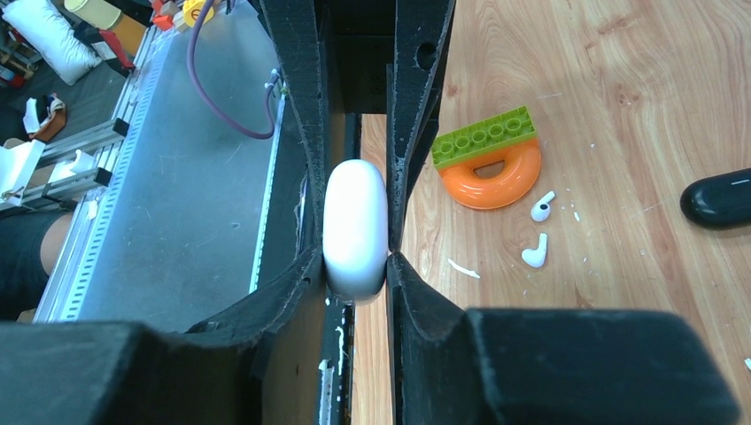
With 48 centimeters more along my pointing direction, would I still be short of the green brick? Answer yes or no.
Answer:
No.
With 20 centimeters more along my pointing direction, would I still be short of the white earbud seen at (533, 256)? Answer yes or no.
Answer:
No.
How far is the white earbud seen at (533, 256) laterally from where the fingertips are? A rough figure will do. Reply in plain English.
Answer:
Measured left/right from the fingertips, the white earbud seen at (533, 256) sits 14 centimeters to the right.
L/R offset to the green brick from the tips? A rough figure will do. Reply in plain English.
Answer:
The TCP must translate sideways to align with the green brick, by 13 centimeters to the right.
